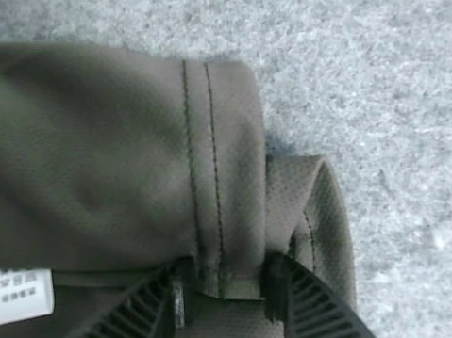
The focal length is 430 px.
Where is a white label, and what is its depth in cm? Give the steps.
Position in the image: (21, 295)
Edges: (19, 271), (23, 319)
Span in pixels = √((23 − 19)² + (319 − 271)²) = 48 px
Physical span ≈ 1.3 cm
Distance from the camera = focal length × physical span ÷ span in pixels = 430 × 1.3 ÷ 48 = 11.6 cm
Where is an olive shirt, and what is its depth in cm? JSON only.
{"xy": [77, 182], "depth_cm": 11.3}
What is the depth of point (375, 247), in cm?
12.8
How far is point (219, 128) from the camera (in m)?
0.11
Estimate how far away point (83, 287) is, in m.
0.12
